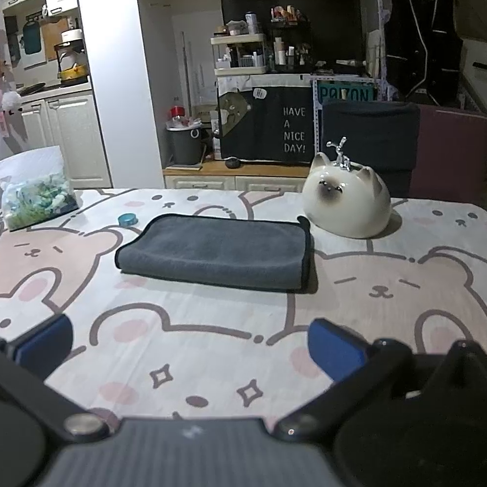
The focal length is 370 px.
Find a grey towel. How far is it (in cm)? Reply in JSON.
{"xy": [233, 253], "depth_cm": 57.5}
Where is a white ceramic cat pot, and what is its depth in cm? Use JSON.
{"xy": [345, 198], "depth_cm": 57.1}
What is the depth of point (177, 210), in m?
0.761
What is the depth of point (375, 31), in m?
1.716
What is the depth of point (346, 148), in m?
1.244
